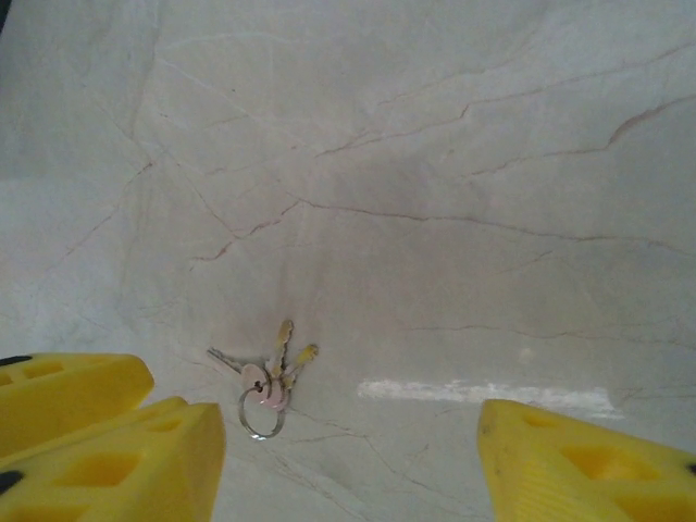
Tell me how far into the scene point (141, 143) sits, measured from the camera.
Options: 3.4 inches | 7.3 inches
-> 7.3 inches
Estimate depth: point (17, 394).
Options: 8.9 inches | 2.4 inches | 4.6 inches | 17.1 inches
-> 4.6 inches
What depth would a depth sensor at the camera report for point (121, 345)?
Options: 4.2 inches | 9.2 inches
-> 9.2 inches
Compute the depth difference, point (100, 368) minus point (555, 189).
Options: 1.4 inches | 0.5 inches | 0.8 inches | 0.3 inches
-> 1.4 inches
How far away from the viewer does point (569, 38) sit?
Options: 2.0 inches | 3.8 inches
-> 3.8 inches
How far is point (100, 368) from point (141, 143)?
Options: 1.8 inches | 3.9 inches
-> 3.9 inches
